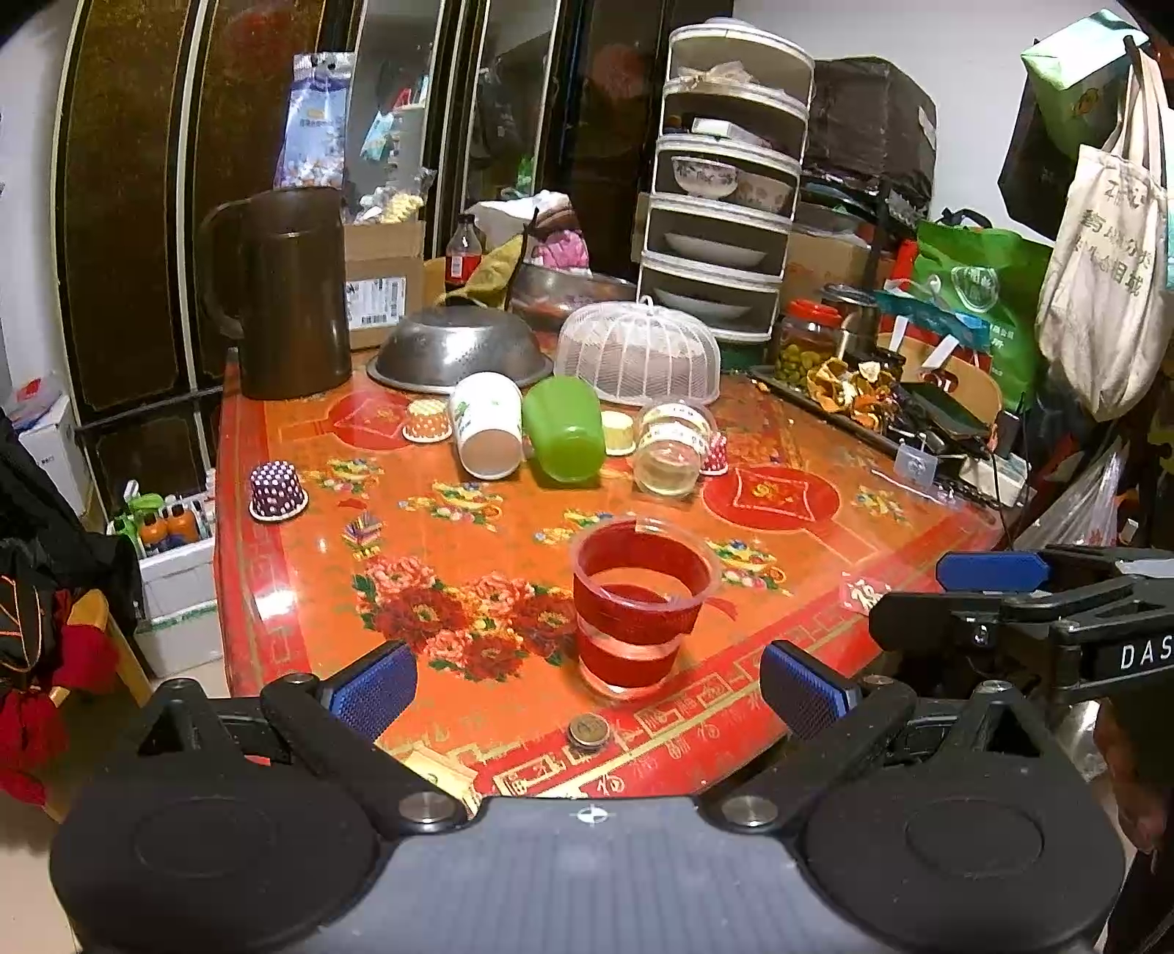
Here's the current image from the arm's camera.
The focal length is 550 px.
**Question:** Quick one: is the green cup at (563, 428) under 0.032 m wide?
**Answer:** No

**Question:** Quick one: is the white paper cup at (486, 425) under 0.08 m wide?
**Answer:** Yes

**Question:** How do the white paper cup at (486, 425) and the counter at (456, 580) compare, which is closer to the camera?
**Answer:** The counter

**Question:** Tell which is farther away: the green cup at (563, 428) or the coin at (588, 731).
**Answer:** The green cup

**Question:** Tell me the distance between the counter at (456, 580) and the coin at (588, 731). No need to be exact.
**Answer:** 0.14 m

